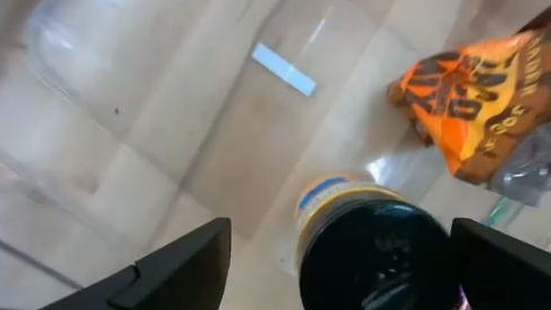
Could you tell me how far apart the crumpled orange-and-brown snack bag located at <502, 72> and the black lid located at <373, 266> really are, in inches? Straight line: 3.4 in.
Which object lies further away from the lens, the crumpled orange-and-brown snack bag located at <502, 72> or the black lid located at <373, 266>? The crumpled orange-and-brown snack bag is farther.
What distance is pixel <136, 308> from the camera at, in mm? Pixel <136, 308> sits about 60 mm away.
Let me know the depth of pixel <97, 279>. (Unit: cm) Roughly 21.1 cm from the viewpoint.
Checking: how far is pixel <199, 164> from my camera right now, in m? The depth is 0.211 m.
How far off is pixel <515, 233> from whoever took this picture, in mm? It's about 208 mm away.
